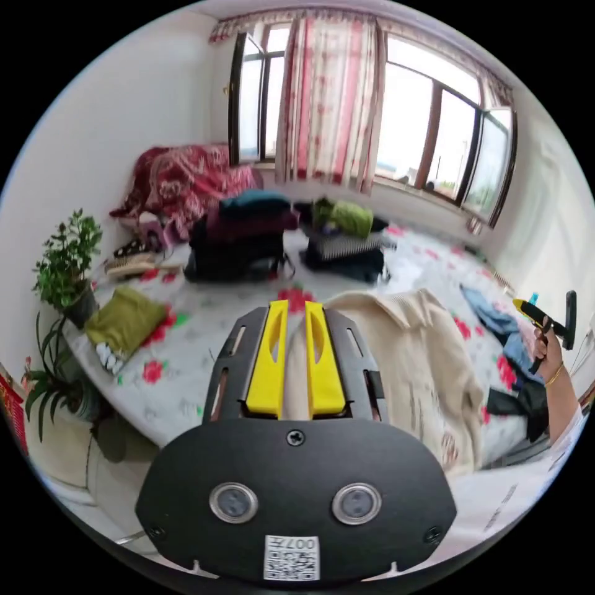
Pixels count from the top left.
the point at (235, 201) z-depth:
0.7 meters
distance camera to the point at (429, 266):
1.4 meters
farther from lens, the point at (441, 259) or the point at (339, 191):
the point at (339, 191)
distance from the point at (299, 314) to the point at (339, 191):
2.2 meters
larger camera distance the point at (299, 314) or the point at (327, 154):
the point at (327, 154)
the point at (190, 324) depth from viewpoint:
0.8 meters
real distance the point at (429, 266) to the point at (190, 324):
2.0 meters
